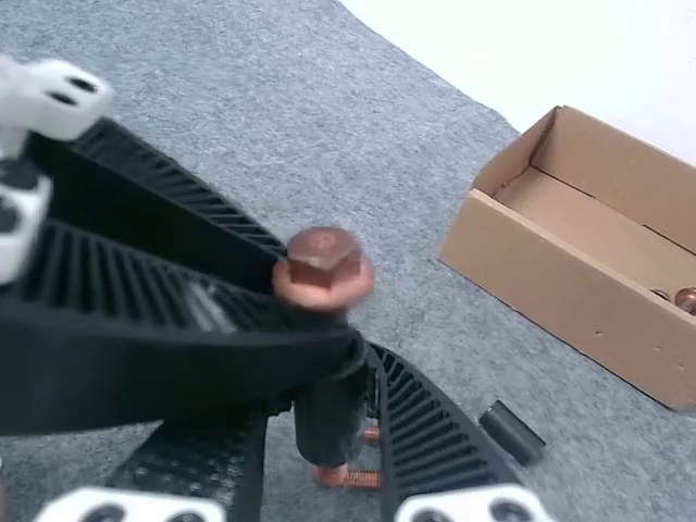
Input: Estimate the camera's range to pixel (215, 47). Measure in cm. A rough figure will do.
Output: 51 cm
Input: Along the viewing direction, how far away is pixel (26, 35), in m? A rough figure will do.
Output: 0.46 m
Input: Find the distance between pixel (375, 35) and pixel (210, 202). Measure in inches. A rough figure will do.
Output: 22 in
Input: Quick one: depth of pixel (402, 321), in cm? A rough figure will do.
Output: 32 cm
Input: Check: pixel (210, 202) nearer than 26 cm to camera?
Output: yep
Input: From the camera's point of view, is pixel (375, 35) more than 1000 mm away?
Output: nope
